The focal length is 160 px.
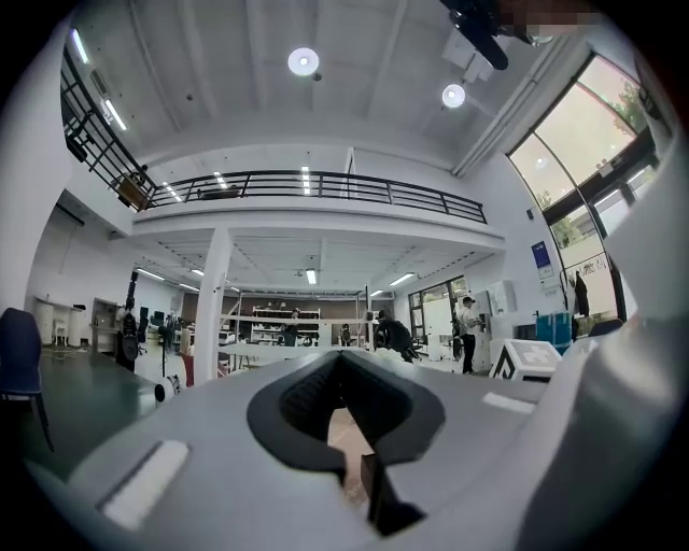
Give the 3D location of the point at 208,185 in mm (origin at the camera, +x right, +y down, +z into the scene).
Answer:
(-2670, -1767, 2542)

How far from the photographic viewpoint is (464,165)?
330.4 cm

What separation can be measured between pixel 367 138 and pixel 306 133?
4.777ft

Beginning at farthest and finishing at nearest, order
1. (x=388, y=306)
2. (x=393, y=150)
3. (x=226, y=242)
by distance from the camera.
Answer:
(x=388, y=306), (x=393, y=150), (x=226, y=242)

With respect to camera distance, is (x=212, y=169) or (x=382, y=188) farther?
(x=212, y=169)

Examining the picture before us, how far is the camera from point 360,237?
2.43 meters

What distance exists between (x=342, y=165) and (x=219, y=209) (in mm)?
4675

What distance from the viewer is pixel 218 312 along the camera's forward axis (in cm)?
180.5

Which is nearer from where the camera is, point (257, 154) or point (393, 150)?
point (393, 150)

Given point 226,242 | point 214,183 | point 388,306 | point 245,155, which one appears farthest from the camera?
point 388,306

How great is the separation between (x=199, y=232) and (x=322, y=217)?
196.9 centimetres

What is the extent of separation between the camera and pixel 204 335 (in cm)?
157.7

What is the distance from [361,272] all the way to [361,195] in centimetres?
254.9

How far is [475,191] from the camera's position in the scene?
344.7 cm

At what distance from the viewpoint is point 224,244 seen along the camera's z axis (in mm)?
1976

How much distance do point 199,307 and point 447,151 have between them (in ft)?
22.05

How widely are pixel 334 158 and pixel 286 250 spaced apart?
3884 millimetres

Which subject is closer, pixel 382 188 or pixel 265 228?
pixel 265 228

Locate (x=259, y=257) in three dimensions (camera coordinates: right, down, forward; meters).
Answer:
(-1.936, -0.352, 3.721)

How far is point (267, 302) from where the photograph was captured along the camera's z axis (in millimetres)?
6900

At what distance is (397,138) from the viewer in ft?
11.20

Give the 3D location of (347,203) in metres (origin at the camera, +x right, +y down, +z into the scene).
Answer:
(0.110, -0.992, 2.252)

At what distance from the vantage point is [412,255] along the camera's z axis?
3476 millimetres
